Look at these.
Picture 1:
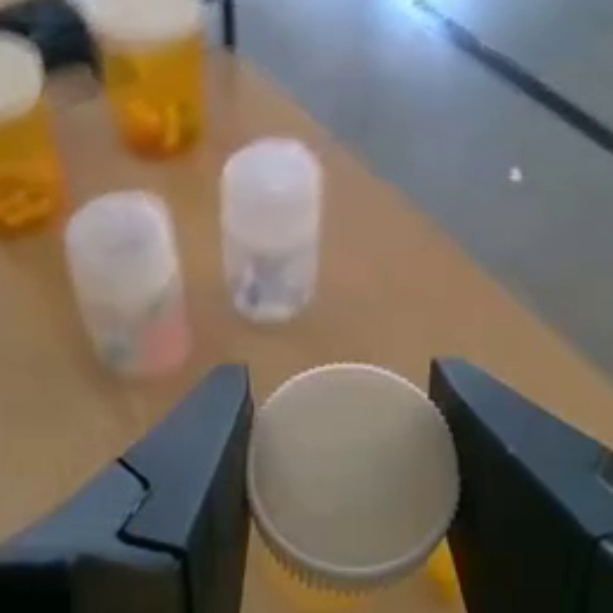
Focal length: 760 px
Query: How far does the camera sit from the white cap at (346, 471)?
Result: 8.5 centimetres
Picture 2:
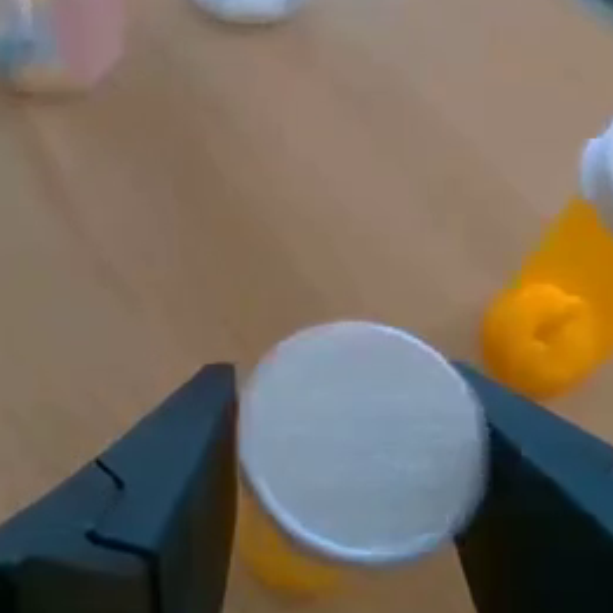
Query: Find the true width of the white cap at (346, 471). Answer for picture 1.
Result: 2.5 centimetres
